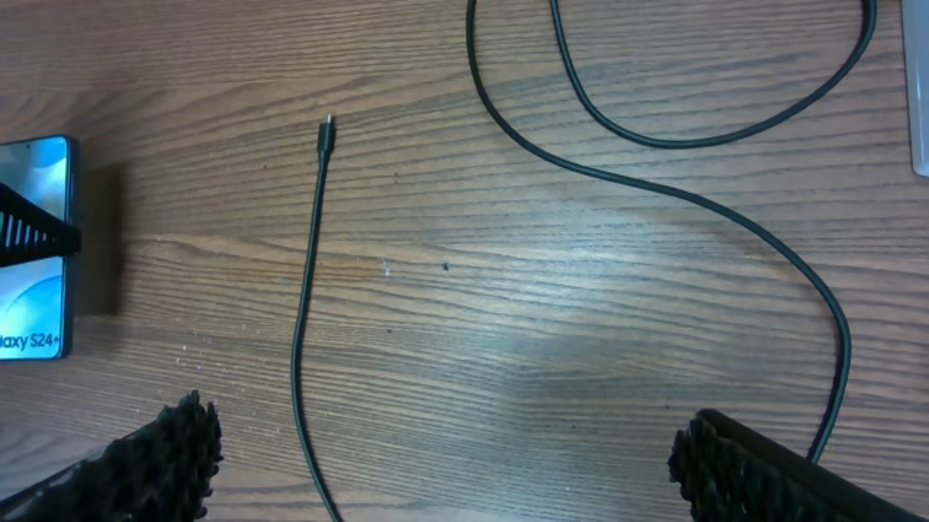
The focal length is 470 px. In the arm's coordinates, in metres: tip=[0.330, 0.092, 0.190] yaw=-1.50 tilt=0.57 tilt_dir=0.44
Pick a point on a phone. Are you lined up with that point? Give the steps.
Phone: pixel (37, 160)
Where the gripper would land: (533, 347)
Error right in the picture ≈ -0.344 m
Error up in the picture ≈ 0.125 m
Picture right, in the arm's axes = (cos(yaw), sin(yaw)) = (cos(-1.50), sin(-1.50)) = (0.071, -0.997)
Picture up, in the arm's axes = (-sin(yaw), cos(yaw)) = (0.997, 0.071)
Move = error right × picture right + error up × picture up = -0.344 × (0.071, -0.997) + 0.125 × (0.997, 0.071) = (0.100, 0.352) m
New position = tip + move = (0.330, 0.092) + (0.100, 0.352) = (0.430, 0.444) m
Length of the move = √(0.100² + 0.352²) = 0.366 m
Lined up (within 0.02 m)? 0.366 ≥ 0.02, so no
